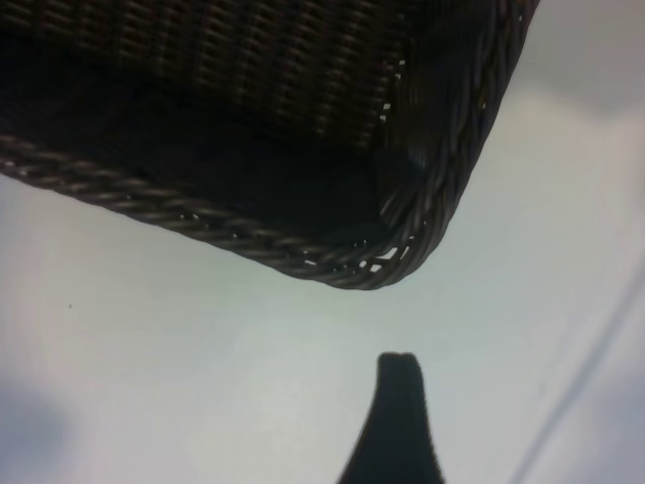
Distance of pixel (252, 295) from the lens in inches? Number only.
11.9
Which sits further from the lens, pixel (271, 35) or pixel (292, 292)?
pixel (292, 292)
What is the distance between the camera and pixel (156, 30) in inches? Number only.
10.3
